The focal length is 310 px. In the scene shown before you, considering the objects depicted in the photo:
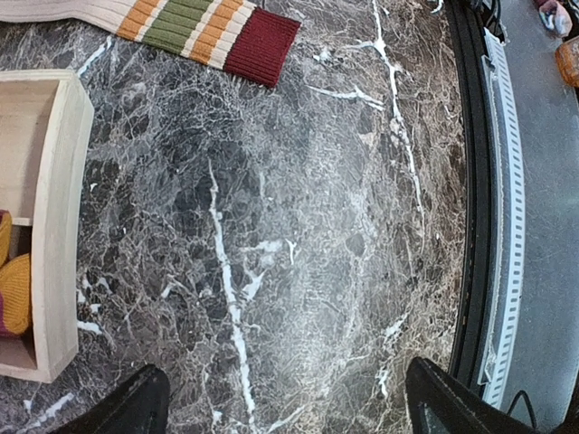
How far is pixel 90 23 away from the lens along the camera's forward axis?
0.173 meters

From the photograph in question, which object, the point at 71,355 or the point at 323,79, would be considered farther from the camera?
the point at 323,79

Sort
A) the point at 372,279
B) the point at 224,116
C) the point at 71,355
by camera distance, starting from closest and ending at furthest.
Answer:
the point at 71,355, the point at 224,116, the point at 372,279

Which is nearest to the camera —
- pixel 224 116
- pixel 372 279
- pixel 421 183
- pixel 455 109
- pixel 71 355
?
pixel 71 355

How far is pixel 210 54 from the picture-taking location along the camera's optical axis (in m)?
0.198

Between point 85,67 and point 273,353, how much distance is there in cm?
24.1

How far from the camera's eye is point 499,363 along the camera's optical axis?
275 millimetres

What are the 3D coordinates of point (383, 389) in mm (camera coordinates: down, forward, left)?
(144, 225, -85)

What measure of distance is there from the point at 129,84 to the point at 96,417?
19.7 cm

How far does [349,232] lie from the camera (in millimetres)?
225

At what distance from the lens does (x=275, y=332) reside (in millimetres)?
201

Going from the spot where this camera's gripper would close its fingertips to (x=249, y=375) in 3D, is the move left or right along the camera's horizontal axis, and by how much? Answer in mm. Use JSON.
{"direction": "left", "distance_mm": 25}

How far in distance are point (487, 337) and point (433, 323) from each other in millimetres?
96

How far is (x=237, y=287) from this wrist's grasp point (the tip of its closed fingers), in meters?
0.108

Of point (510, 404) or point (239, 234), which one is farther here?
point (510, 404)

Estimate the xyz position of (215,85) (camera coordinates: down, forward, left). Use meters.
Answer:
(-0.093, 0.201, 0.047)

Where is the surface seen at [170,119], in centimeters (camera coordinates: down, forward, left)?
(-6.5, 19.0, 7.4)

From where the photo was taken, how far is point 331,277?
21.7cm

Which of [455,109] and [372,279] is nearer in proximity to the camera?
[372,279]

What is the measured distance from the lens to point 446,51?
289mm

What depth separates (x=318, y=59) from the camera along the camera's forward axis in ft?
0.756

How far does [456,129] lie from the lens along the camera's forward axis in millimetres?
277

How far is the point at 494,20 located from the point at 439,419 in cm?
55.7

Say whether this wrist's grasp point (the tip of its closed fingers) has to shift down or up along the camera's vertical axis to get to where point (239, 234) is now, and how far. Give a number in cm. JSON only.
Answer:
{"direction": "up", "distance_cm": 4.4}

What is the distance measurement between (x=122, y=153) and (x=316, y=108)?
0.142m

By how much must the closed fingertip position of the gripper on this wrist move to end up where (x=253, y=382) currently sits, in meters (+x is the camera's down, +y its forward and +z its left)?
(0.058, 0.100, 0.022)

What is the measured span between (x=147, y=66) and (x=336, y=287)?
0.208 metres
